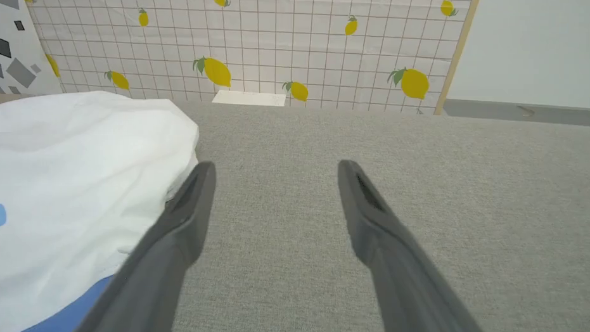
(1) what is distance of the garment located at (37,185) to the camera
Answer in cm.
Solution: 21.9
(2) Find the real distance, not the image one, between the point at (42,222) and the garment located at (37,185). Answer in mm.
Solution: 33
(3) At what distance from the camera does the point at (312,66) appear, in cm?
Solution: 90.8
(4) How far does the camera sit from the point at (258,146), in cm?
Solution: 35.7
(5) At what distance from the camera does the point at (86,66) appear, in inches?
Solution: 37.0
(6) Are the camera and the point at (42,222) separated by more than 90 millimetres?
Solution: Yes.
